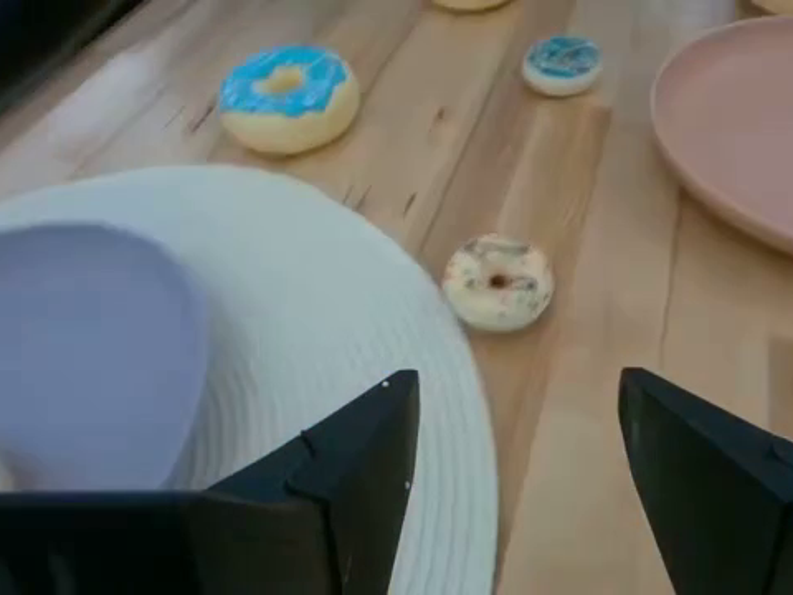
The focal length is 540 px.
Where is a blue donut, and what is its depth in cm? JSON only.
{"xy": [322, 66], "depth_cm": 31.5}
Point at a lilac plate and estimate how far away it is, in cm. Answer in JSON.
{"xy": [76, 311], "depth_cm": 24.4}
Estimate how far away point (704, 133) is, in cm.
29.1
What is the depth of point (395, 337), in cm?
23.3
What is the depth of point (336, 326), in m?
0.24
